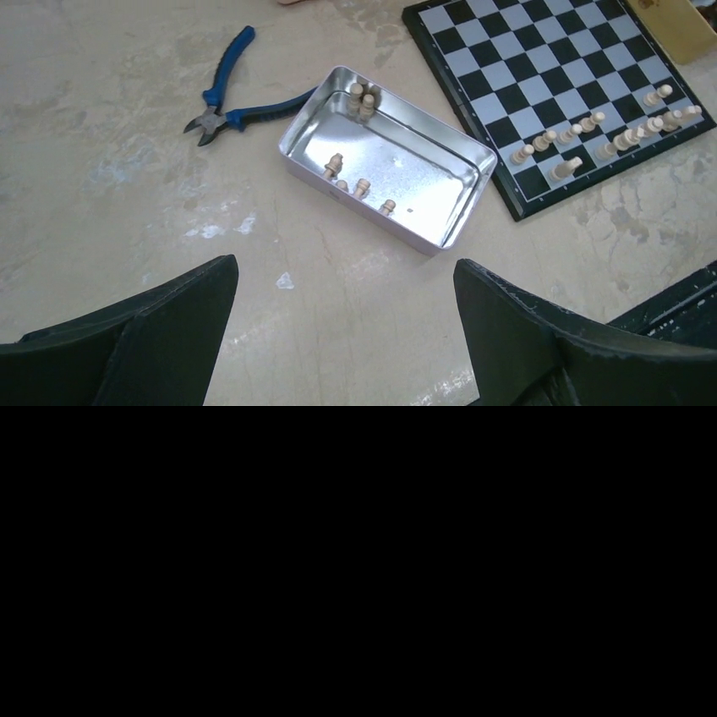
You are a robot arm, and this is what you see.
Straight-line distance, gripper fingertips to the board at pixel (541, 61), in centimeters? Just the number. 40.9
